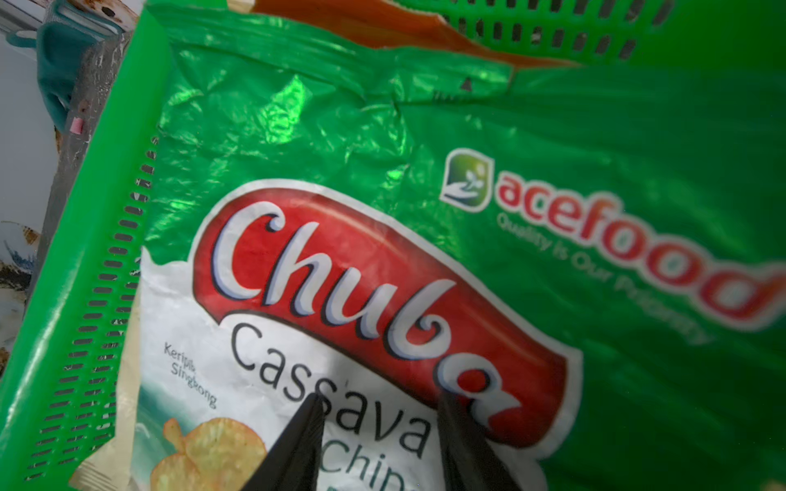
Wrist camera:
Is the CHIPS bag seen at 427,222 beyond where the jaws end up after a 6 cm advance along their pointing direction? Return JSON.
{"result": false}
In the wrist camera image, what side-to-side and up-down translation aligns the tool tip with the CHIPS bag seen at 427,222, in cm? Roughly is fine. Return JSON. Positive means right and down.
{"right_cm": 1, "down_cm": -5}
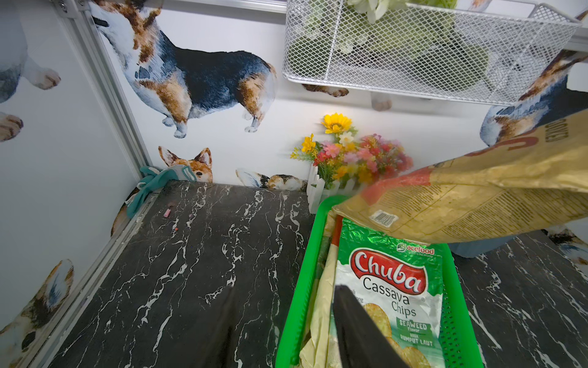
Is the basket seen at 456,334 beyond where the jaws end up after a 20 cm advance along their pointing direction? Return JSON.
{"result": false}
In the wrist camera image, what side-to-side and up-down translation aligns the tool tip with the basket seen at 456,334, in cm? Roughly is fine. Return JSON. Count right and down as positive.
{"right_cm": 25, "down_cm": 24}
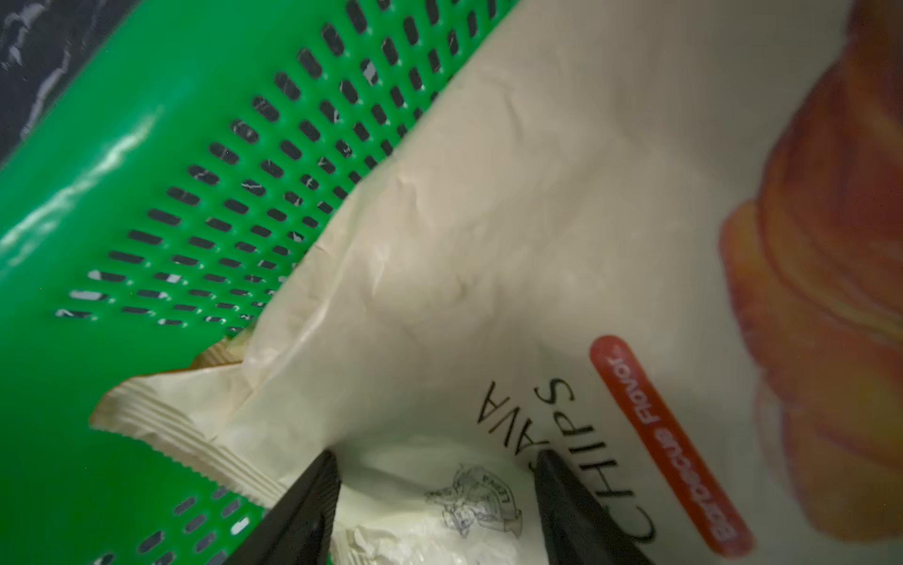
In the wrist camera image, what side-to-side and up-down translation aligns the tool tip with the green basket seen at 186,171, in cm? Roughly is fine. Return JSON. Use signs: + is right and down.
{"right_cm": -6, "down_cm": -8}
